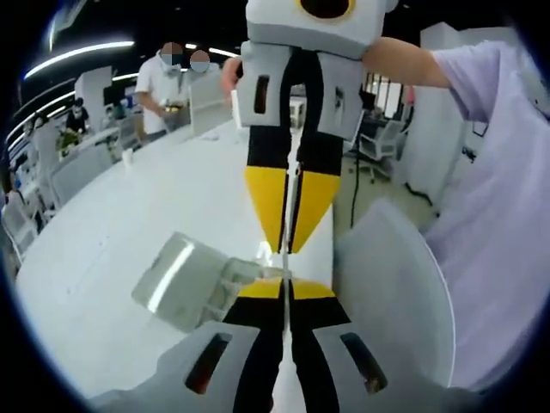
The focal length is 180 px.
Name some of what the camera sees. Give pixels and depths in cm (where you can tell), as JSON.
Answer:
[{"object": "divider", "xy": [285, 258]}, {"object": "white bench", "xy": [129, 224], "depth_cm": 39.5}, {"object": "dual guide fixture", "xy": [185, 280], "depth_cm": 25.4}]

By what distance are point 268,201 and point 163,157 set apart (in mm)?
955

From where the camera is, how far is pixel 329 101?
91 millimetres

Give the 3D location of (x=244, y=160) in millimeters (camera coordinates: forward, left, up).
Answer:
(766, 164, 173)

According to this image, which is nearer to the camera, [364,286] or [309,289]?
[309,289]

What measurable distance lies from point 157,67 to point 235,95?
168.1 centimetres

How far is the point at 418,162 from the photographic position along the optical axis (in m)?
1.96

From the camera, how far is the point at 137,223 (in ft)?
1.32

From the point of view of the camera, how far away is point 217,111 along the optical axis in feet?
3.96

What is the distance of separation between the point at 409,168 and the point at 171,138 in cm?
282.0

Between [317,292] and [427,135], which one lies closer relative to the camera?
[317,292]

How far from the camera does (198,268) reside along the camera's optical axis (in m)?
0.28

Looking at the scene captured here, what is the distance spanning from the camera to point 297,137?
43.26 inches

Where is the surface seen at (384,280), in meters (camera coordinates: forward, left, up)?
(0.252, -0.171, -0.133)

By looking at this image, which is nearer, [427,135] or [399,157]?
[427,135]

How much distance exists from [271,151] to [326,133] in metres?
0.03

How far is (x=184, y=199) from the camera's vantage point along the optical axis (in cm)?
51.6

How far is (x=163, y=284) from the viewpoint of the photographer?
0.23m
